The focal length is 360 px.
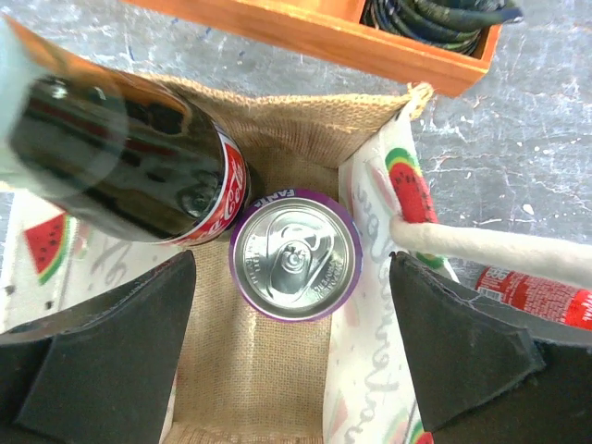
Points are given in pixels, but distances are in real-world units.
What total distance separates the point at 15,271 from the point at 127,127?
0.089 m

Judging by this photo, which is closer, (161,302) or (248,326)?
(161,302)

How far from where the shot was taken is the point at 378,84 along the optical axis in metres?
0.275

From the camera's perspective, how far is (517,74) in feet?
0.899

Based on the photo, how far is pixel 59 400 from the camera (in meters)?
0.065

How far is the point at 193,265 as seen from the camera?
15.1 centimetres

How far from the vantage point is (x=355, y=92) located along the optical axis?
0.275 metres

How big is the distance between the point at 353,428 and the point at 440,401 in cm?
11.3

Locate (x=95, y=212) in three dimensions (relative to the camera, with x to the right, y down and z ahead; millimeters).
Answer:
(-51, -3, 91)

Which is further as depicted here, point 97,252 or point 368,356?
point 368,356

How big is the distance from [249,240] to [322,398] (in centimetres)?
16.8

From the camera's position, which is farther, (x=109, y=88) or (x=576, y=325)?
(x=576, y=325)

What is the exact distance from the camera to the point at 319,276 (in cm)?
16.1

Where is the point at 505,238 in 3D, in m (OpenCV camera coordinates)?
(0.058, 0.004, 0.099)

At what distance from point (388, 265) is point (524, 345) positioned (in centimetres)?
11.0

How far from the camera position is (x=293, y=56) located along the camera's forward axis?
27.6 cm

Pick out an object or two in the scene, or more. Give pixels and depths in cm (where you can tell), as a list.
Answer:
- red band [225, 191]
- red can [533, 291]: 20.2 cm
- grey stone-pattern table [519, 140]: 27.3 cm

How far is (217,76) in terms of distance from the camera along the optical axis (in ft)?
0.907
